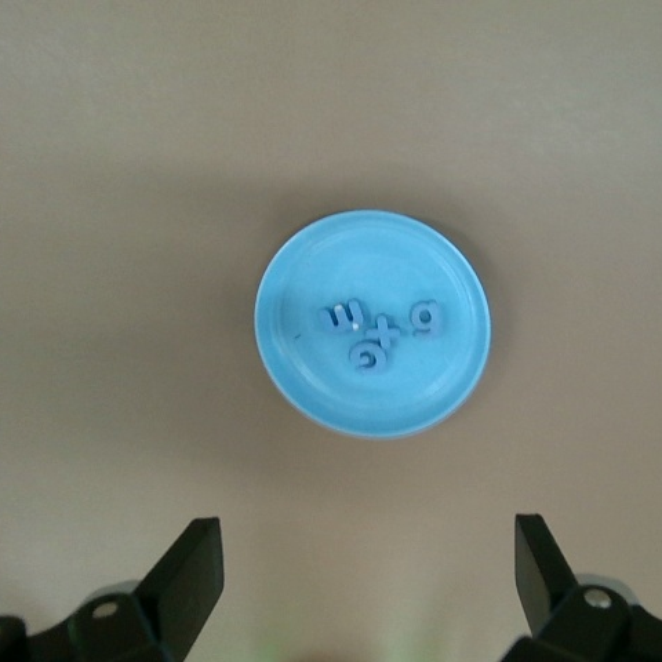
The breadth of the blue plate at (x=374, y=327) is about 19.8 centimetres.
